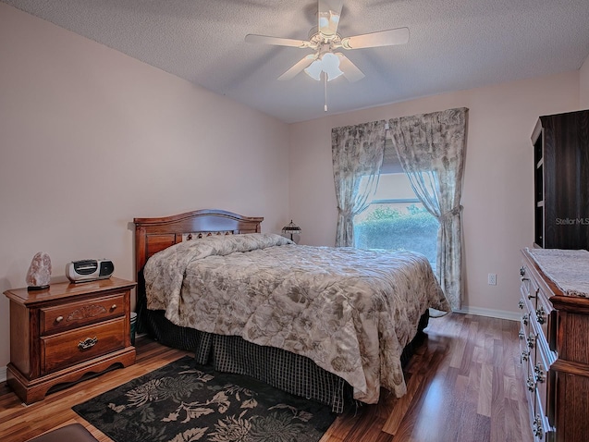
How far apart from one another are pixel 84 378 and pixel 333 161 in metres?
3.65

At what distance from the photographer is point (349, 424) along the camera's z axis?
1.65 metres

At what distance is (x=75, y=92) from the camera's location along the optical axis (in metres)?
2.46

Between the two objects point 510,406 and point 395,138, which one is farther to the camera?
point 395,138

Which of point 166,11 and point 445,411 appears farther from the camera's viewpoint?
point 166,11

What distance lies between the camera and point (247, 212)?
164 inches

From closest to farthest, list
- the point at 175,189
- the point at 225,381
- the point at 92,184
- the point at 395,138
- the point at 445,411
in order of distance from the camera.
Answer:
the point at 445,411 < the point at 225,381 < the point at 92,184 < the point at 175,189 < the point at 395,138

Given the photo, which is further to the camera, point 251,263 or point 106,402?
point 251,263

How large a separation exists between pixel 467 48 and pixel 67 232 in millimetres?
3677

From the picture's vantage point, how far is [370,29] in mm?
2386

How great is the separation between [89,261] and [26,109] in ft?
3.88

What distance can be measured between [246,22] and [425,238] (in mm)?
3122

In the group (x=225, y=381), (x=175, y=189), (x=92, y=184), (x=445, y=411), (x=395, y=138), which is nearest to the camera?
(x=445, y=411)

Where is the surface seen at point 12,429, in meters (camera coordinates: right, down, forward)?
(-1.49, 1.10, 1.61)

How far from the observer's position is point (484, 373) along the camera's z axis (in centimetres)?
218

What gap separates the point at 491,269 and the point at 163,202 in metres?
3.68

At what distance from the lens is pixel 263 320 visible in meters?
1.98

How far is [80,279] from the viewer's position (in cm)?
226

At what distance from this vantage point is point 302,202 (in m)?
4.81

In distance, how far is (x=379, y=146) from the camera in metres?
4.06

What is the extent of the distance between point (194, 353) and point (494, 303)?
10.6 ft

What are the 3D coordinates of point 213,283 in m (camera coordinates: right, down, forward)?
(-0.61, 0.46, 2.26)

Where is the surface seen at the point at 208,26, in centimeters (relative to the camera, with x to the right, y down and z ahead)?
(-67, -152, 237)
